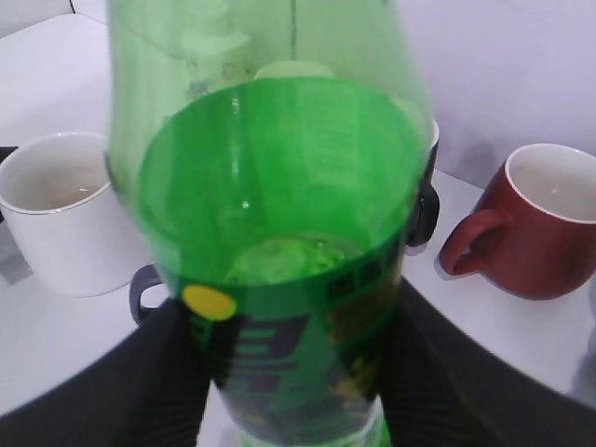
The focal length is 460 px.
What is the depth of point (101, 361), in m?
0.08
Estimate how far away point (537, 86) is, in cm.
29.1
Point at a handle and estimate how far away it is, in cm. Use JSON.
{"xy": [464, 261], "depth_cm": 28.4}
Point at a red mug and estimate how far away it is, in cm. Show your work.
Pixel: (528, 233)
Edge pixels: (508, 291), (554, 144)
Span in pixels = √((554 − 508)² + (291 − 144)²) = 154 px
Physical span ≈ 9.2 cm
Depth = focal length × physical span / span in pixels = 460 × 9.2 / 154 = 27.5 cm
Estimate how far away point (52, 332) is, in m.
0.26
